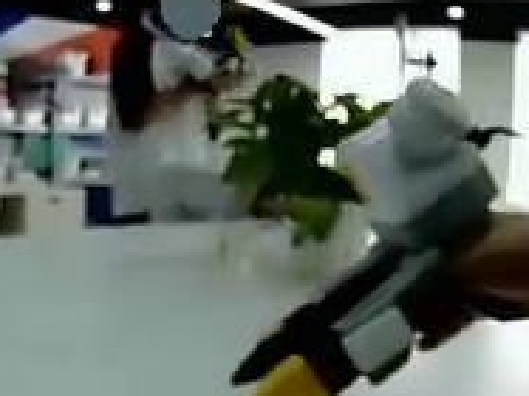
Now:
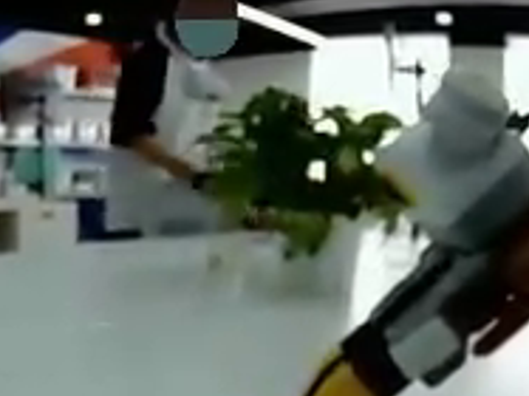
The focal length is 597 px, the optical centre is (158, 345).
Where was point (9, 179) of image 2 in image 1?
[17, 165]
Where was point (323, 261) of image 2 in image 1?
[332, 247]
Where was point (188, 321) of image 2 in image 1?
[194, 305]
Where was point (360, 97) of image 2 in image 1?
[372, 86]
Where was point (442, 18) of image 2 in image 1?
[454, 12]
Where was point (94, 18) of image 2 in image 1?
[104, 5]
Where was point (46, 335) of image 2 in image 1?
[53, 316]
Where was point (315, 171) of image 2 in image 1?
[325, 157]
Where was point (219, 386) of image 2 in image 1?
[225, 368]
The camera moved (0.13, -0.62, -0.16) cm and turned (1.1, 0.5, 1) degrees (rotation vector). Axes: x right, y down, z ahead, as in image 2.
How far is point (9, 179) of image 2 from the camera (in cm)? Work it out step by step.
Same point in image 1: (17, 165)
Lens distortion: too large to triangulate
Depth by eye ≈ 462.9 cm
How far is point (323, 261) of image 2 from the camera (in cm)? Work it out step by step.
Same point in image 1: (332, 247)
Lens distortion: too large to triangulate
Depth by eye ≈ 91.7 cm
